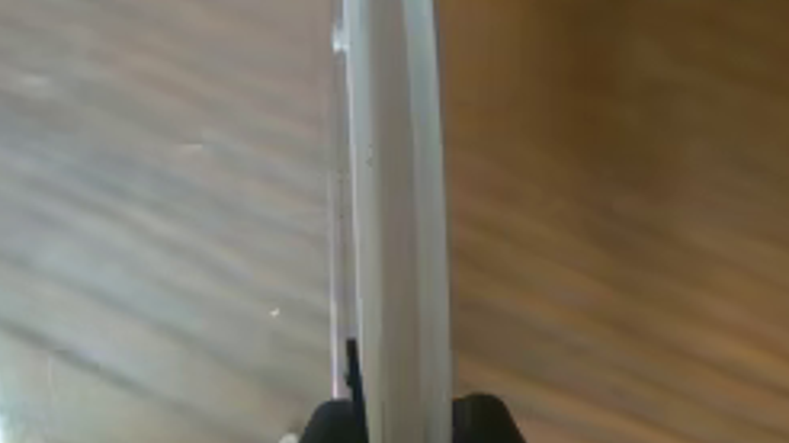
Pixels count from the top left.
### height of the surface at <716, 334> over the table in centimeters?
0.0 cm

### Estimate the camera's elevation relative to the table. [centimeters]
18.7 cm

